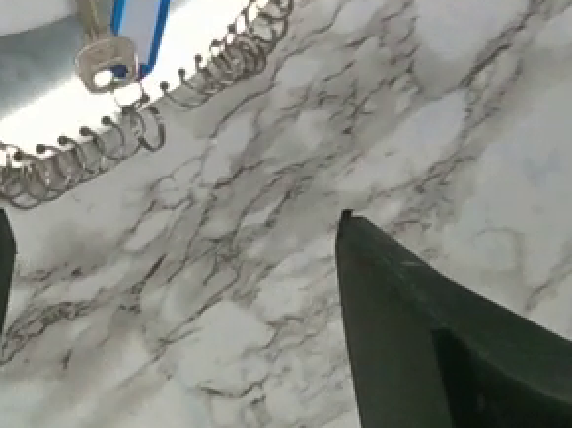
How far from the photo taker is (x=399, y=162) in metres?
0.359

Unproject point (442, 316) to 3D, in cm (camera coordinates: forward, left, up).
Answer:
(9.8, -1.9, -1.2)

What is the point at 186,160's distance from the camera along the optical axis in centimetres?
33.0

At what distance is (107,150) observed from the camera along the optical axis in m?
0.319

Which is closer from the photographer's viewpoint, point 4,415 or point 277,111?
point 4,415

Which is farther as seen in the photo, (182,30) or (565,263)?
(565,263)

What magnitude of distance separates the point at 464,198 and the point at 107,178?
0.165 meters

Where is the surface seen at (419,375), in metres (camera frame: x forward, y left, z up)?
(0.099, -0.016, -0.020)

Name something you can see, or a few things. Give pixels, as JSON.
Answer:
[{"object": "keyring", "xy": [24, 79]}]

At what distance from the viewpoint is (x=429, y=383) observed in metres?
0.094

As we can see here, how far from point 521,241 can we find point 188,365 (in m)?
0.167

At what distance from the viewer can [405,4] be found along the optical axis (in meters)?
0.356

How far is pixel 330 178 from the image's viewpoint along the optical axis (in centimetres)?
35.0

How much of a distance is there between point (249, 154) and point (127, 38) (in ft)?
0.239

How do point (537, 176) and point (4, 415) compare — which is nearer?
point (4, 415)

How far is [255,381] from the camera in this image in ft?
1.130

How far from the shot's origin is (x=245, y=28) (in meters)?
0.334

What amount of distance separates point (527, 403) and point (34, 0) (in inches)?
11.37
